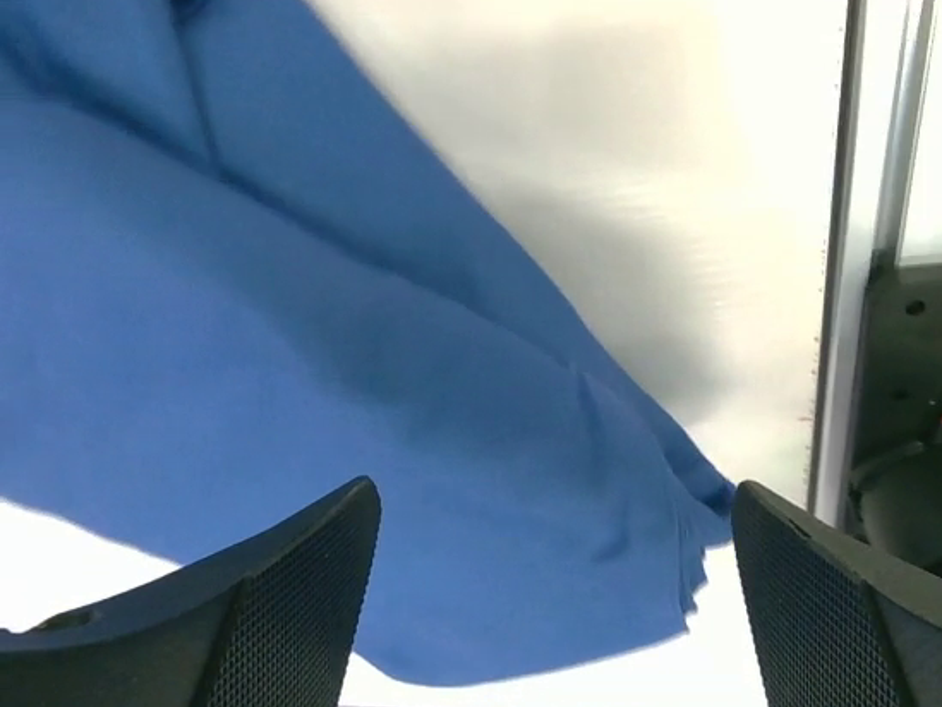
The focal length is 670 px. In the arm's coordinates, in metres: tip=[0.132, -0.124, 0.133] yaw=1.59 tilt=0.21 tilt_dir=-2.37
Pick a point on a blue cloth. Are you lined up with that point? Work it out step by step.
Blue cloth: at (261, 306)
Going straight down, the gripper lands at: (609, 239)
Offset right in the picture ≈ -0.101 m
Offset up in the picture ≈ 0.002 m
Picture right, in the arm's axes = (cos(yaw), sin(yaw)) = (cos(1.59), sin(1.59)) = (-0.019, 1.000)
Picture up, in the arm's axes = (-sin(yaw), cos(yaw)) = (-1.000, -0.019)
Move = offset right · picture right + offset up · picture up = -0.101 · (-0.019, 1.000) + 0.002 · (-1.000, -0.019) = (0.000, -0.101) m
Goal = tip + move = (0.132, -0.124) + (0.000, -0.101) = (0.132, -0.225) m
Length of the move = √(0.000² + (-0.101)²) = 0.101 m
Lined up (within 0.02 m)? 0.101 ≥ 0.02, so no
